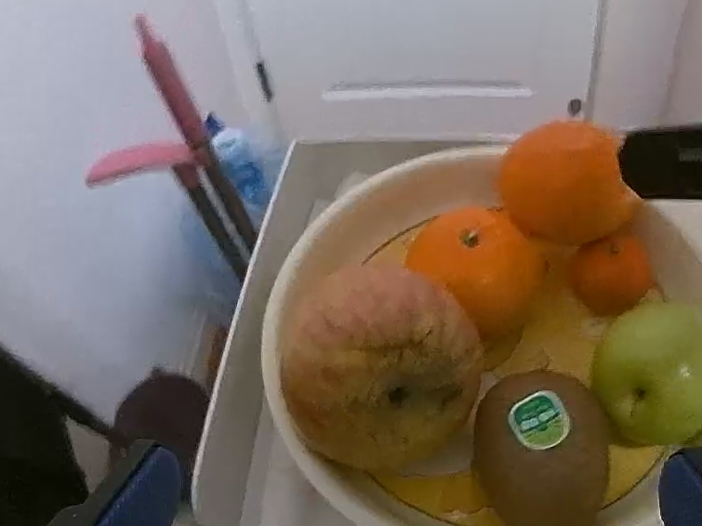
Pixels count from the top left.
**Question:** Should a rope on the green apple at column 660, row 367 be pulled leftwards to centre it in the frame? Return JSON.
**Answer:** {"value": "yes"}

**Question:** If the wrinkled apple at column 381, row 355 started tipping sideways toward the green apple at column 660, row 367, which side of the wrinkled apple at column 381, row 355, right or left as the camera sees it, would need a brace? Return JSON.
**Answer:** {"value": "right"}

